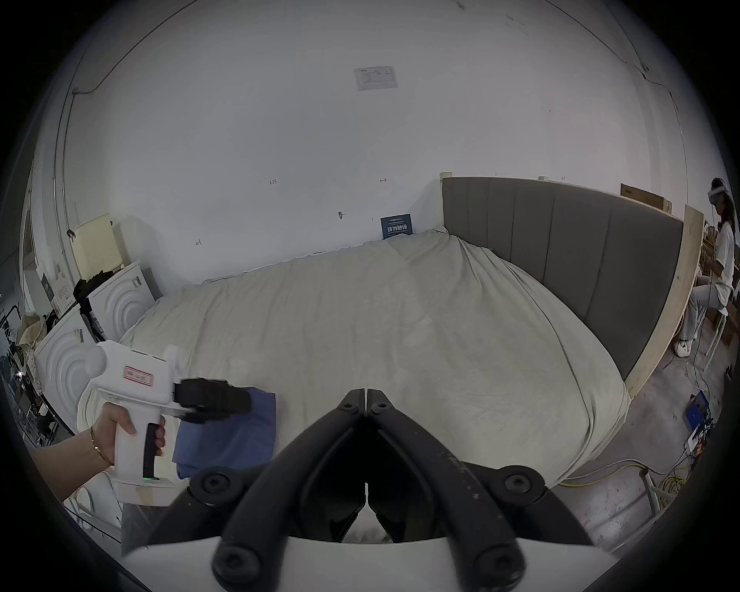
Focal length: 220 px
So how far away from us is point (441, 402) in this picture? Answer in centimetres.
32.3 centimeters
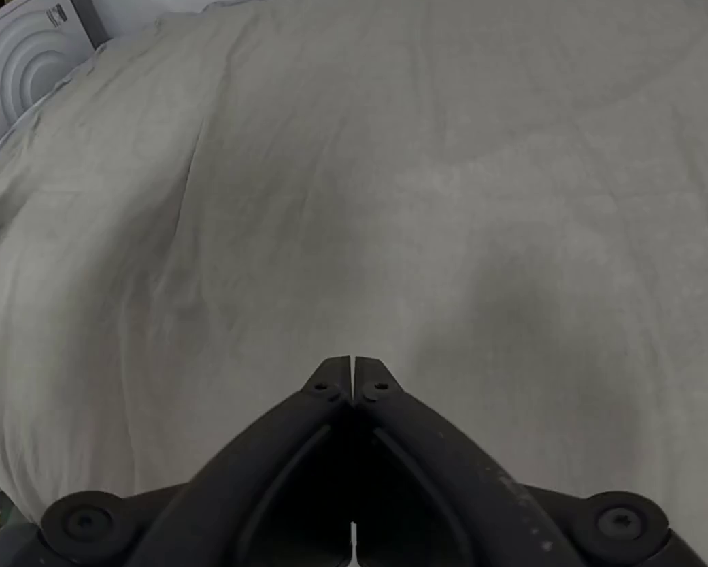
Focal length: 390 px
So how far away from us is point (362, 393) in this picture? Answer in centimetres.
9.4 centimeters
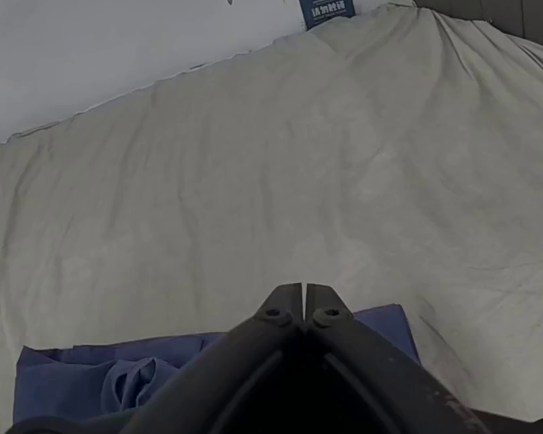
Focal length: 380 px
So how far away from us is point (170, 265) in this picture? Answer in centimetres.
47.2 centimeters
